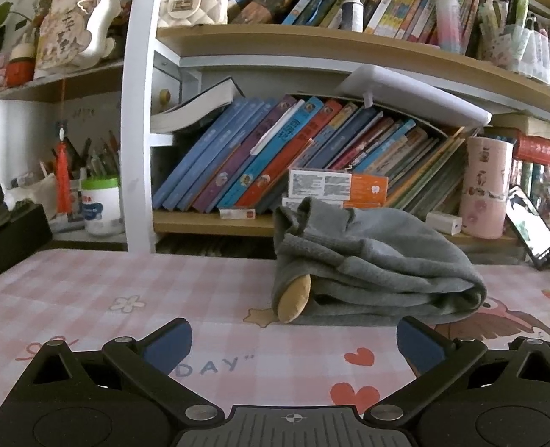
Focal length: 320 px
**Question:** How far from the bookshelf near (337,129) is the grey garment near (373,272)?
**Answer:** 29.3 cm

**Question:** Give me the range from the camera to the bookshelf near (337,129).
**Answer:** 47.2 cm

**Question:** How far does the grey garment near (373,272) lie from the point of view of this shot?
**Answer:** 24.6 cm

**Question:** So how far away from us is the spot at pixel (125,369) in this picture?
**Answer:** 7.0 cm

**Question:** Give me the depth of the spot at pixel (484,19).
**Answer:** 39.5 cm

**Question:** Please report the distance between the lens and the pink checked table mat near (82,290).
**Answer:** 30.9 cm

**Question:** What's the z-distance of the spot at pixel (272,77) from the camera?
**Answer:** 56.8 cm

